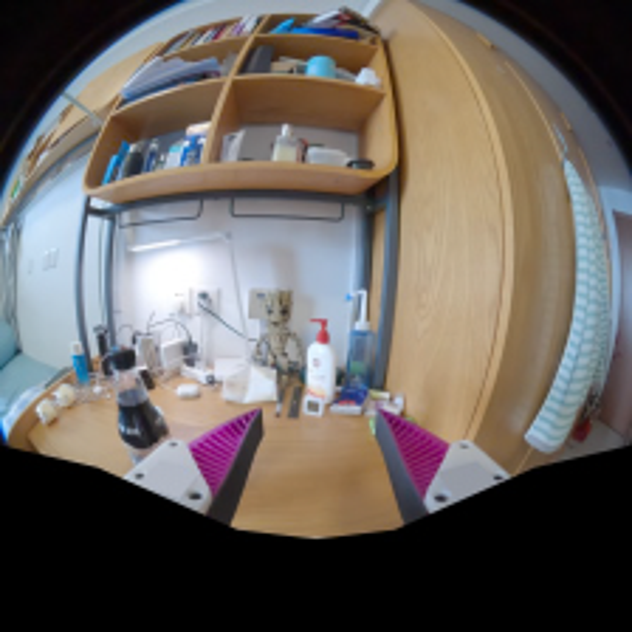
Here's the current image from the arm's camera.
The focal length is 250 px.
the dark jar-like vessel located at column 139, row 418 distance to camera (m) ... 0.18
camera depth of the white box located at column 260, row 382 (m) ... 0.55
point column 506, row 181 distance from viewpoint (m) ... 0.21
